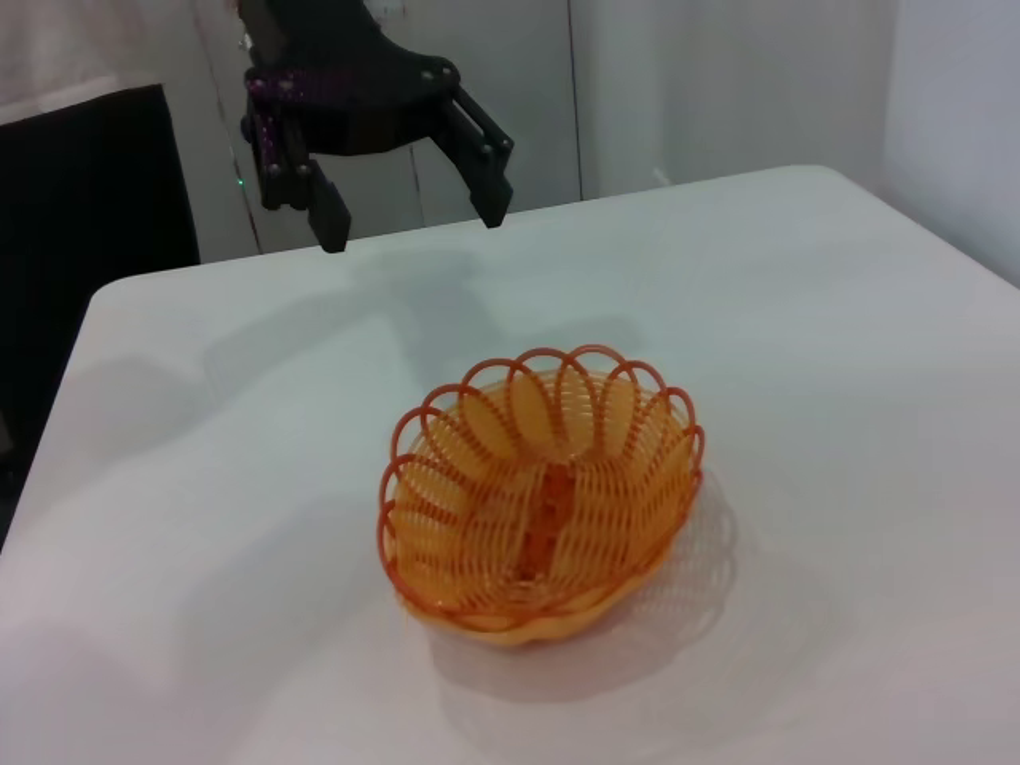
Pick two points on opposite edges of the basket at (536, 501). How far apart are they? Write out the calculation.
True size ~ 16.1 cm
Opposite edges: (380, 495), (695, 495)
Apparent size = 695 - 380 = 315 px
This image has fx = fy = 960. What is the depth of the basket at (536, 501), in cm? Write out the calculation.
Distance from the camera = focal length * true size / apparent size = 960 * 16.1 / 315 = 49.1 cm
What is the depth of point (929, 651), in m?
0.397
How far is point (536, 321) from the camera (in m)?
0.658
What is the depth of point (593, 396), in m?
0.511
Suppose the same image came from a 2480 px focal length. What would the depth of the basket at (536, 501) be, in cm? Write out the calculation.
Distance from the camera = focal length * true size / apparent size = 2480 * 16.1 / 315 = 126.8 cm
